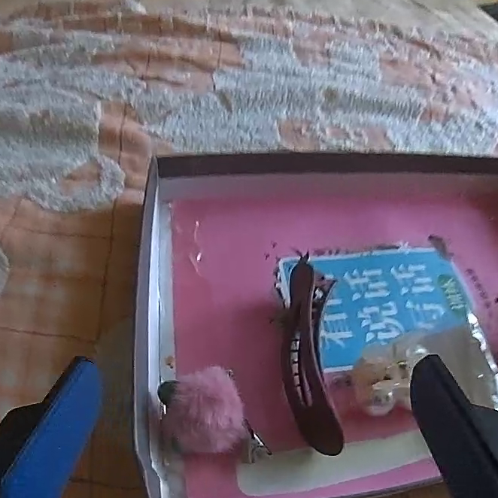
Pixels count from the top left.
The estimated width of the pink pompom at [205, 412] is thirty-five millimetres.
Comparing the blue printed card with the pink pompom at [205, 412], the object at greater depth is the blue printed card.
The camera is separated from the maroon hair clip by two hundred forty-five millimetres.
